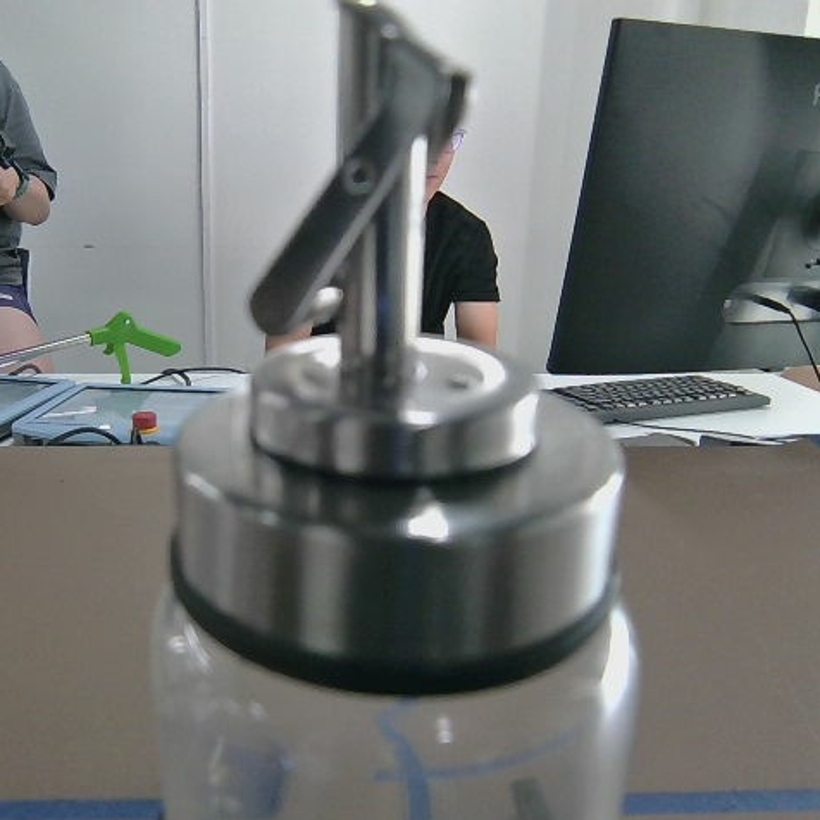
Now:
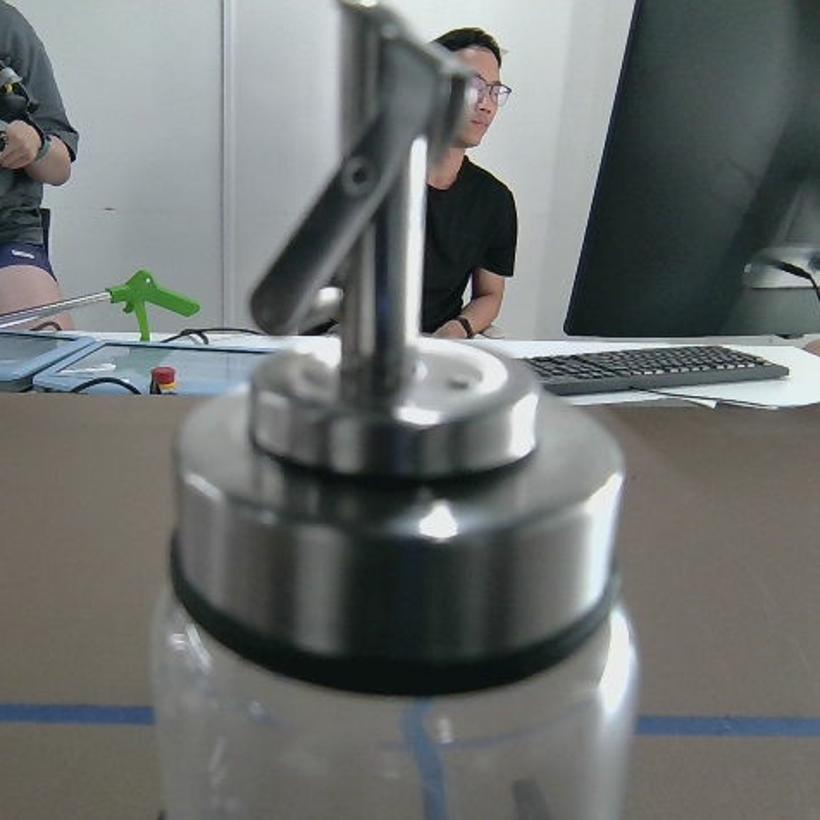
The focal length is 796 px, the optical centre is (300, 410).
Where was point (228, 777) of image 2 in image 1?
moved
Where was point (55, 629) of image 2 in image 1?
[32, 712]
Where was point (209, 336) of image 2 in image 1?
[191, 376]
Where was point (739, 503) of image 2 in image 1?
[732, 550]
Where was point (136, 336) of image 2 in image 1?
[117, 378]
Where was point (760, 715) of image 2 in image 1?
[767, 787]
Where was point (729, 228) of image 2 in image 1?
[707, 265]
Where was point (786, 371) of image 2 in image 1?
[767, 400]
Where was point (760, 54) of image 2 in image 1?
[732, 94]
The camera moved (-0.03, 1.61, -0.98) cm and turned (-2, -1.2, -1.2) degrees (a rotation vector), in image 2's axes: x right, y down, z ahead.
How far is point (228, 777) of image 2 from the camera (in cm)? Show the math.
Same point in image 1: it moved, so can't triangulate
Depth ~ 18.9 cm
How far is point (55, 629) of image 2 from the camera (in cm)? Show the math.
Same point in image 1: (32, 712)
Lens distortion: small
Corrected for the turn = (32, 712) rotated by (2, 1.2, 1.2) degrees = (48, 673)
Parallax in y = 673 - 629 = 44 px
Pixels from centre = 673 - 410 = 263 px
Depth = (focal length * move down - pixels from centre * move ahead) / parallax = (796 * 1.61 - 263 * (-0.98)) / 44 = (1281.56 - (-257.74)) / 44 = 1539.3 / 44 = 35.0 cm
